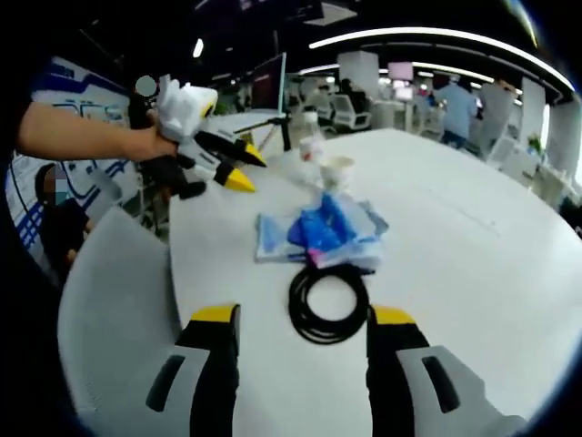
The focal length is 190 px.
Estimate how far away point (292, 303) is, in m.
0.23
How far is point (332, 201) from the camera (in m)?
0.30
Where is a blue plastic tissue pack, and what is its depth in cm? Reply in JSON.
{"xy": [336, 231], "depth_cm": 27.6}
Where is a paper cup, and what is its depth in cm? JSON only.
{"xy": [332, 177], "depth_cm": 36.8}
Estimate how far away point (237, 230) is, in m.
0.36
